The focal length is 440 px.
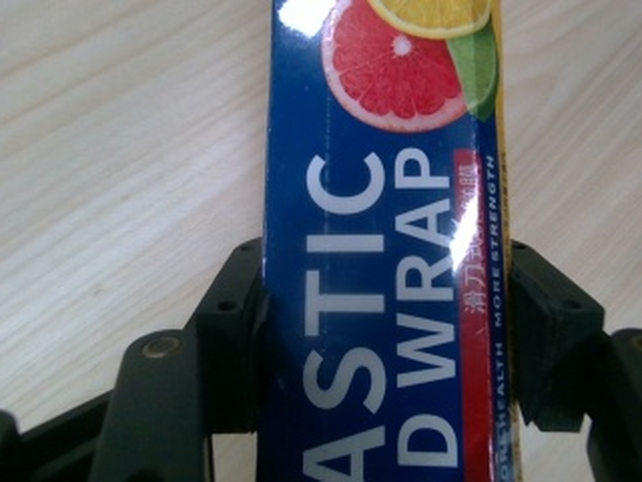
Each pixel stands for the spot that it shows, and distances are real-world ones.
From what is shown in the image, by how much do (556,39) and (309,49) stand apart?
18.1cm

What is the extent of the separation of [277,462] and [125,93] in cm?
14.6

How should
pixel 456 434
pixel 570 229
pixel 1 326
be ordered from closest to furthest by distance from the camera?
pixel 456 434 < pixel 1 326 < pixel 570 229

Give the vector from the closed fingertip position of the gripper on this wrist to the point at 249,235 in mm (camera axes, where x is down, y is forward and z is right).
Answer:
(-8, 62, -42)

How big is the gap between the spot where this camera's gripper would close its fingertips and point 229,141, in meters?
0.09

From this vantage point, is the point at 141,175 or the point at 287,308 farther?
the point at 141,175

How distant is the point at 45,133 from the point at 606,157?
25.2 centimetres

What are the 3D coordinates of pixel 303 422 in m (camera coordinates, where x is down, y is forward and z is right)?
(0.033, 0.079, -0.003)

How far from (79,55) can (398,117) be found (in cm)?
13.7

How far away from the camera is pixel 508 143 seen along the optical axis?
20.4 centimetres

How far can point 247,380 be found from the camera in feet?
0.25

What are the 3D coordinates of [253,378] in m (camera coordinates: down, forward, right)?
(0.024, 0.078, -0.012)

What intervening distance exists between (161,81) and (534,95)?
6.73 inches

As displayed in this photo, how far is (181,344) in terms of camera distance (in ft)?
0.23

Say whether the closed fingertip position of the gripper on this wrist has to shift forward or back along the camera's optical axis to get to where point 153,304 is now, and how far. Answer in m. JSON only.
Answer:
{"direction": "forward", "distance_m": 0.053}

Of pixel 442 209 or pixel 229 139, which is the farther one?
pixel 229 139

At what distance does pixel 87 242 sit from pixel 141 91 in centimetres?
6.0

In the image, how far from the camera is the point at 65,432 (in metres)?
0.06

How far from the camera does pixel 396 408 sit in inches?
3.03

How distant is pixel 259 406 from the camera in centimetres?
8.0

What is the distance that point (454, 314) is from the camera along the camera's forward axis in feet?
0.26

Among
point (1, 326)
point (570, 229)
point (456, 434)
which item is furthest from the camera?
point (570, 229)

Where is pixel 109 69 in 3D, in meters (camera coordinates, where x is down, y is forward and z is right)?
(-0.065, 0.165, -0.080)

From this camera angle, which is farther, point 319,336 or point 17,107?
point 17,107

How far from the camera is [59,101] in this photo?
161mm

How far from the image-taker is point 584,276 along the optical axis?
0.689 ft

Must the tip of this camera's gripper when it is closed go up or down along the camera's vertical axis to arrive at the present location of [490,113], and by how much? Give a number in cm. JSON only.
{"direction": "up", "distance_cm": 3.2}
